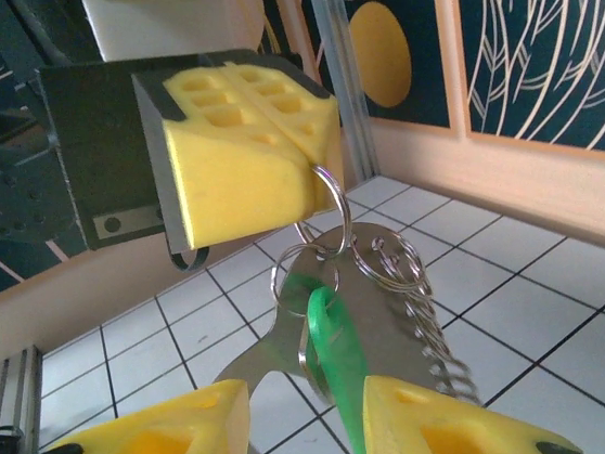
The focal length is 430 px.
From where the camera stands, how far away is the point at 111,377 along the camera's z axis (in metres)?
0.588

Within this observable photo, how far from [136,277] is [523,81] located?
2.222 ft

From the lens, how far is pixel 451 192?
2.504 ft

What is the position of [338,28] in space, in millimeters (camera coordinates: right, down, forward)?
(67, -364, 798)

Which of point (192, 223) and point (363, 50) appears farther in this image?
point (363, 50)

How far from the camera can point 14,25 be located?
0.197 meters

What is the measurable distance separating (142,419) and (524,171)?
25.58 inches

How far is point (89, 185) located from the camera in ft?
0.497

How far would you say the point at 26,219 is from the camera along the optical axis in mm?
227

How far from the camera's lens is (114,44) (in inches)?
5.94

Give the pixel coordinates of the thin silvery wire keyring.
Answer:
(332, 200)

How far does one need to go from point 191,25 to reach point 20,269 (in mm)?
678

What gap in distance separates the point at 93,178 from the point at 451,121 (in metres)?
0.637

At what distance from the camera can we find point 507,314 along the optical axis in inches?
19.02

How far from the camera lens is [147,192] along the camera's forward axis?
161 millimetres

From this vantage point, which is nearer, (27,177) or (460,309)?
(27,177)

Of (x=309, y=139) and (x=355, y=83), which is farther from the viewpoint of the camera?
(x=355, y=83)

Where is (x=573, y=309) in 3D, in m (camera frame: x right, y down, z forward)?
(0.295, 0.090, 0.463)
